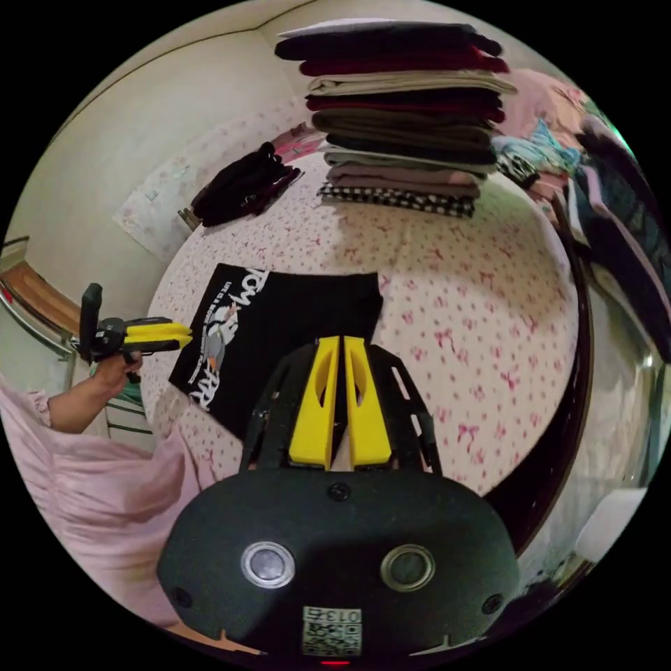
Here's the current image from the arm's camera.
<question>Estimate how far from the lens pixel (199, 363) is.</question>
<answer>13.3 in</answer>
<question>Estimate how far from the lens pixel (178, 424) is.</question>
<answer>12.3 in</answer>
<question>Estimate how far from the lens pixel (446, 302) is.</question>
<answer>10.1 in</answer>
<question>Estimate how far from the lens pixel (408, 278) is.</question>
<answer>11.5 in</answer>
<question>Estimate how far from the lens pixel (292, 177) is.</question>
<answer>23.1 in</answer>
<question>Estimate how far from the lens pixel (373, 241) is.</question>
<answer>13.6 in</answer>
